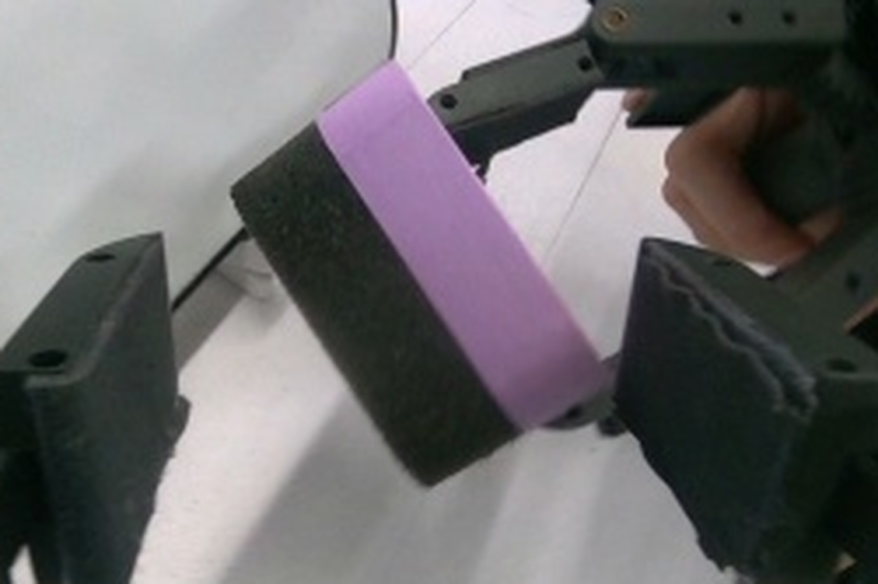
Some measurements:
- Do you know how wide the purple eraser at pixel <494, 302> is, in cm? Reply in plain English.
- Edge to edge, the purple eraser at pixel <494, 302> spans 1.3 cm.
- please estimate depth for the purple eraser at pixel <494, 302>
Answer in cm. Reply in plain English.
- The purple eraser at pixel <494, 302> sits 9.6 cm from the camera.
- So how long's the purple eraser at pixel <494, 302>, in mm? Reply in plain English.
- Along its longest axis, the purple eraser at pixel <494, 302> measures 49 mm.
